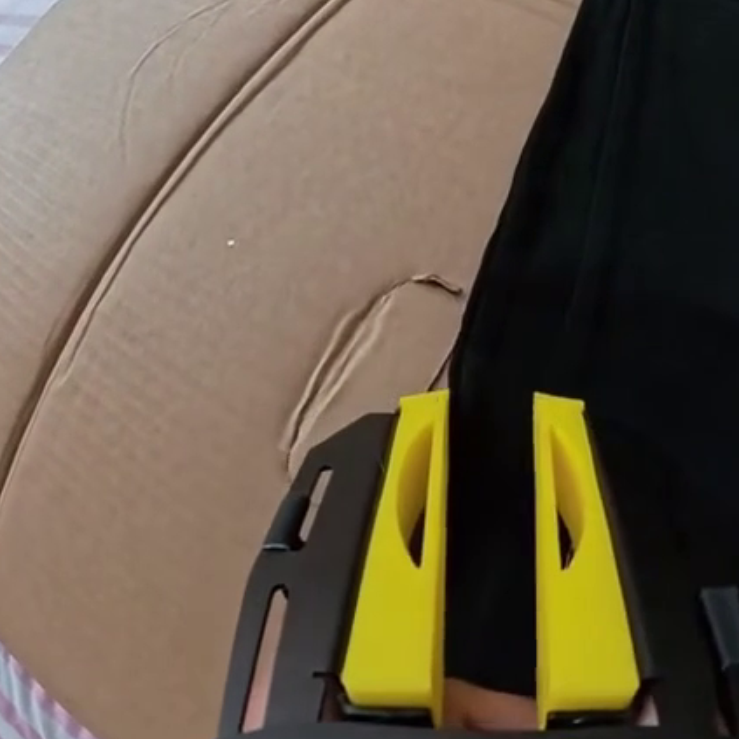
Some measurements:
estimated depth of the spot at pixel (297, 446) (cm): 23
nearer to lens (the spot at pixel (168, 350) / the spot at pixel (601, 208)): spot at pixel (601, 208)
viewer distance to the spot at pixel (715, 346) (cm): 20
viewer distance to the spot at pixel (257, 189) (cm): 27
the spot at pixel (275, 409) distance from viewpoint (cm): 25
